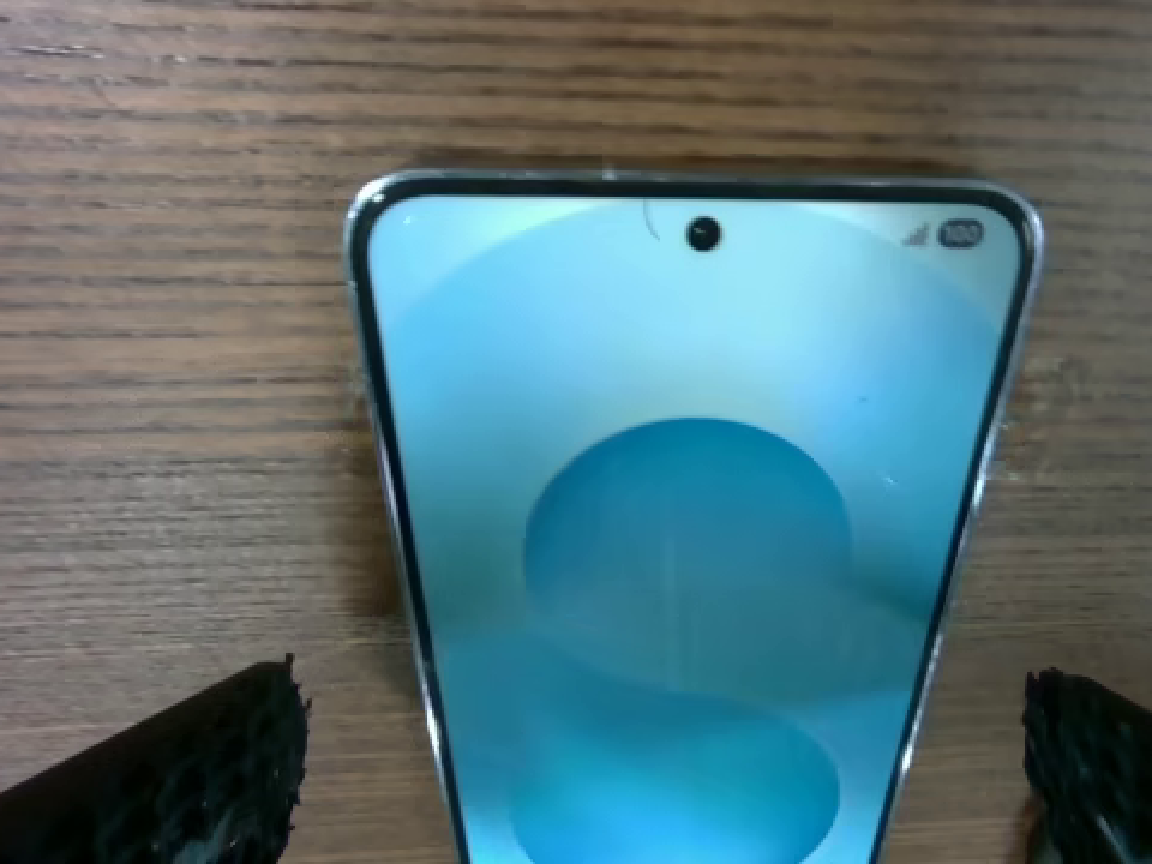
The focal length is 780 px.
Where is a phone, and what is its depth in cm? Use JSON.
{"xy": [692, 358], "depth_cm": 8.3}
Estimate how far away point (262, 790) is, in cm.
8.7
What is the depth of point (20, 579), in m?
0.10
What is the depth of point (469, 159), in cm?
7.9
